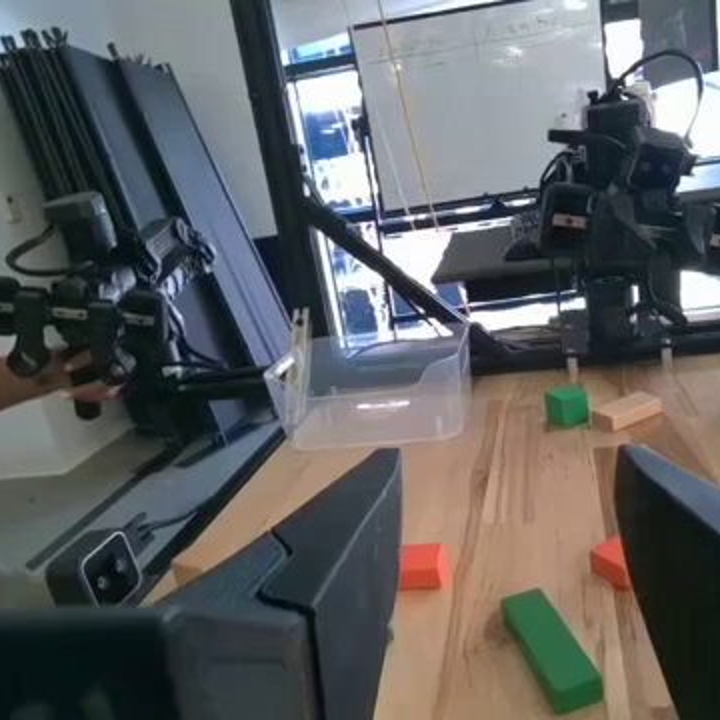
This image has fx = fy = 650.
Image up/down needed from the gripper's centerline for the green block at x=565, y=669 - Down
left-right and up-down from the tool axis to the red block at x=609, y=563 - 81 millimetres to the right, 197 millimetres down
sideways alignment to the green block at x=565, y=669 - 42 millimetres to the right
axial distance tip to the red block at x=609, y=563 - 230 millimetres
